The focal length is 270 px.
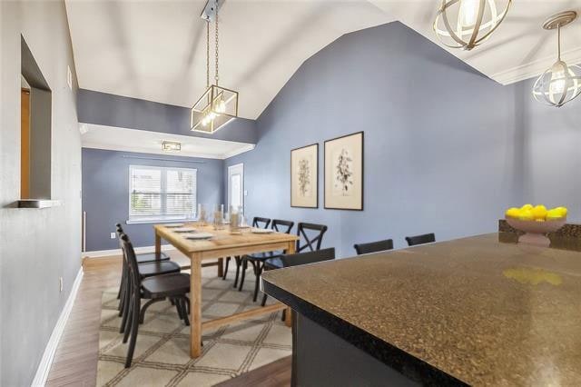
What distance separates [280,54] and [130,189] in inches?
159

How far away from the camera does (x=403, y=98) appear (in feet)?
9.16

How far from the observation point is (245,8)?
2904 mm

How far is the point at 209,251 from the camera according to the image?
1992mm

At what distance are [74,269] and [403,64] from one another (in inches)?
172

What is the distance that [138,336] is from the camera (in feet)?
7.04

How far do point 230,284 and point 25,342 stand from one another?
2.20 meters

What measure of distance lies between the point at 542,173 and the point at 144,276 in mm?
3093

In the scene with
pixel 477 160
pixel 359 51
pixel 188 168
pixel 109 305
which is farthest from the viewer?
pixel 188 168

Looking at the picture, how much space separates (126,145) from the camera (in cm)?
534

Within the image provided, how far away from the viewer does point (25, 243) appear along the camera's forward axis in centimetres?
130

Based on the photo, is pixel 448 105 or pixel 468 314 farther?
pixel 448 105

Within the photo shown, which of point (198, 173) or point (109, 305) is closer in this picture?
point (109, 305)

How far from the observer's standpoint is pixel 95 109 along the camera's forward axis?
379 cm

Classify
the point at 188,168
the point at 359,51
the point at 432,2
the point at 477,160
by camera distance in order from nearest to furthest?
the point at 432,2, the point at 477,160, the point at 359,51, the point at 188,168

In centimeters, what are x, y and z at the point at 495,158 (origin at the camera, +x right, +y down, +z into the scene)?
(162, -28, 215)

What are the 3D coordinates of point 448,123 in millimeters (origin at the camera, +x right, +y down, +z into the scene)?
(1415, -632, 2434)

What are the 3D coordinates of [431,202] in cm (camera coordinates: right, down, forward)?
(133, 8, 255)

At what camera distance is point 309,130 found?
4.05 metres

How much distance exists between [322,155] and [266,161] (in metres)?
1.56

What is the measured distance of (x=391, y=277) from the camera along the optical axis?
83cm

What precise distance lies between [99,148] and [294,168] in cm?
387

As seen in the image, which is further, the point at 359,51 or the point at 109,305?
the point at 359,51
